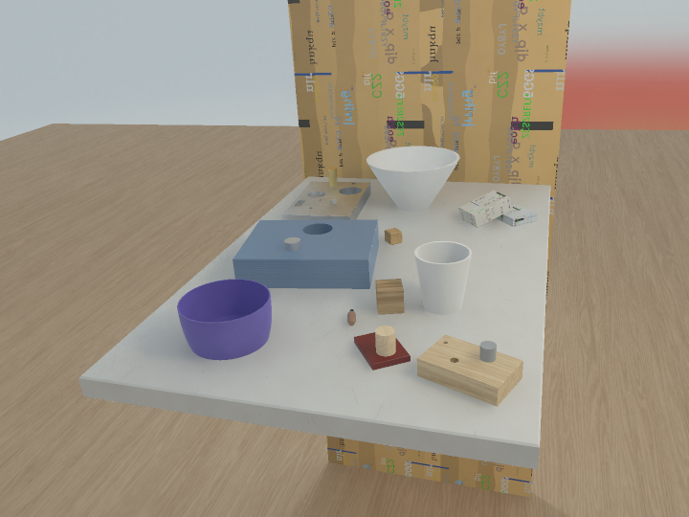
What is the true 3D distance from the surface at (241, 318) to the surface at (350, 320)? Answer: 0.145 m
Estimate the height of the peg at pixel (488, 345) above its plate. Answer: 0.016 m
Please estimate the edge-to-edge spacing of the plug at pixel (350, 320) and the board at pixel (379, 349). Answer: 0.034 m
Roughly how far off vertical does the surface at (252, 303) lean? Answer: 8°
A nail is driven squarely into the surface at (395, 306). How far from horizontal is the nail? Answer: 0°
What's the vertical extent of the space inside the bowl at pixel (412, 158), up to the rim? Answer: 0.088 m
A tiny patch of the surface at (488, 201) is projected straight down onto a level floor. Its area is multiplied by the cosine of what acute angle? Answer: 14°
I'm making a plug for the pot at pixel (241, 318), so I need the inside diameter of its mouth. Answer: 0.109 m
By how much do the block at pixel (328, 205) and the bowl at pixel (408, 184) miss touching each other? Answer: 0.041 m
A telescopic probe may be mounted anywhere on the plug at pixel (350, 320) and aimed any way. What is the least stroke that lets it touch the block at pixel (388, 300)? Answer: 0.029 m
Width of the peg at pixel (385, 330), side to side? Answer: 0.023 m
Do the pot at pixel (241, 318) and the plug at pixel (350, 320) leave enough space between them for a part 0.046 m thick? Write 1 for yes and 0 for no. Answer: 1
